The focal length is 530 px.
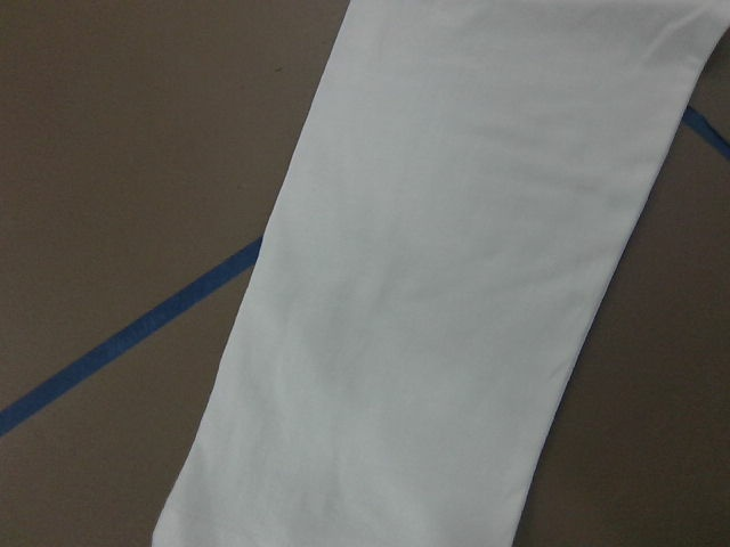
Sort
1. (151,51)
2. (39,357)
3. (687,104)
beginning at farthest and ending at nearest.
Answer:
(151,51) > (687,104) > (39,357)

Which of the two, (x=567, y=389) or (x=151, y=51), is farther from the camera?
(x=151, y=51)

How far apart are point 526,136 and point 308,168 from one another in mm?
105

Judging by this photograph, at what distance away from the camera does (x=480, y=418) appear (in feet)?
0.699

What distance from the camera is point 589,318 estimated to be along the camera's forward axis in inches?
8.79

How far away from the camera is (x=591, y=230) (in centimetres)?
23.6

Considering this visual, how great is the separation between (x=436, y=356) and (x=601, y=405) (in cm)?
6.8

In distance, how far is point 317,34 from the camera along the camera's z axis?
280mm

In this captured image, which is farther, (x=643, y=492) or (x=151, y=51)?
(x=151, y=51)

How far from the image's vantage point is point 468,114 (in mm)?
258

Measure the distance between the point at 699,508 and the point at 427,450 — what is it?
4.08 inches

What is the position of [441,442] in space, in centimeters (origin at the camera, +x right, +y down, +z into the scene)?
(3.0, 6.6, 21.1)

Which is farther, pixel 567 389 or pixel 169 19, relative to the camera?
pixel 169 19

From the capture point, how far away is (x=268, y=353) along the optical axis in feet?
0.744

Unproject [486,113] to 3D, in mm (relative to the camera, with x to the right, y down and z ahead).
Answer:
(59, -79, 258)

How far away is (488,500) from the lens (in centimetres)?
20.3

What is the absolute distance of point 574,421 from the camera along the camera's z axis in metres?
0.211

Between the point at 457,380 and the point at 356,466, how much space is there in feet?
0.176

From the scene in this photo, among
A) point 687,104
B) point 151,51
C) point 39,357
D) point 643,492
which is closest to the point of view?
point 643,492

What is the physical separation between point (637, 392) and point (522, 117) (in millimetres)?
135

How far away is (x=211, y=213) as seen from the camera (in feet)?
0.820

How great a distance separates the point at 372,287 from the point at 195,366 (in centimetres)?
8.3

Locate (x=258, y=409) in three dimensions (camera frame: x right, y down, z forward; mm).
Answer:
(-44, 55, 220)
